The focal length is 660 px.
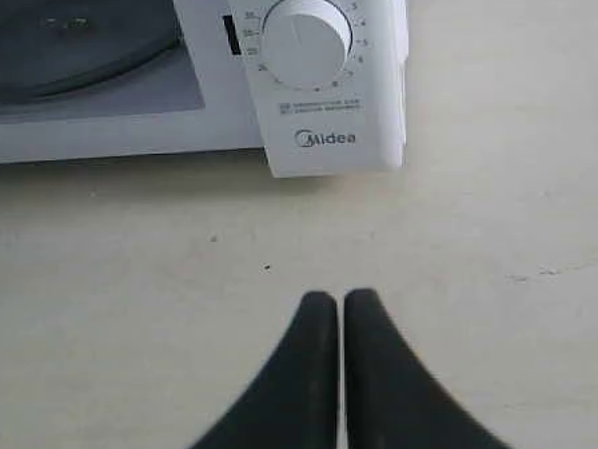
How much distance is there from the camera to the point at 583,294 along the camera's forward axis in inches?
12.42

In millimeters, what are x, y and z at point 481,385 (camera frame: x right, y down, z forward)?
(80, 70, 292)

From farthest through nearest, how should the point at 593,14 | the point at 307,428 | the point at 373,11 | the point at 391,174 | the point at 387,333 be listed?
the point at 593,14 > the point at 391,174 > the point at 373,11 > the point at 387,333 > the point at 307,428

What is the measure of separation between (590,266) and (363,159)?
0.134 meters

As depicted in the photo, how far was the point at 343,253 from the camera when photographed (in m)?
0.366

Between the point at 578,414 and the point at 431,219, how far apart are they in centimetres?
13.3

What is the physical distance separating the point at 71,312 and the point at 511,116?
29.6 cm

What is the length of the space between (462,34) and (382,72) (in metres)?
0.221

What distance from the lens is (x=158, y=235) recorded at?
407mm

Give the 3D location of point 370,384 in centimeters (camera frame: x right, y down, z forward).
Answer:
(0.9, 2.0, 8.7)

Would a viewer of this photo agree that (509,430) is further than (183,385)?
No

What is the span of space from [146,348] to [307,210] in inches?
4.71

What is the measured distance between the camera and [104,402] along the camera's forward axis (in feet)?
1.067

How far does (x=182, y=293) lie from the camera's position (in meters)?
0.367

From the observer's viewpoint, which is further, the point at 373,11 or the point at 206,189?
the point at 206,189

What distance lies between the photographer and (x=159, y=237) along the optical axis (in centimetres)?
40.5

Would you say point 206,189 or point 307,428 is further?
point 206,189

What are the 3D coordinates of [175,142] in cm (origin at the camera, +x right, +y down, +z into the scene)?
(-7.9, -5.3, 42.7)

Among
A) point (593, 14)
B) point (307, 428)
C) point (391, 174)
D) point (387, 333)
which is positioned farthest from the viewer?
point (593, 14)

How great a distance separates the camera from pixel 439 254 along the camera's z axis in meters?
0.352

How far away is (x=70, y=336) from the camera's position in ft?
1.184

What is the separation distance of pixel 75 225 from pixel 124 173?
0.173ft

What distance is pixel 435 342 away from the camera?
0.313 m
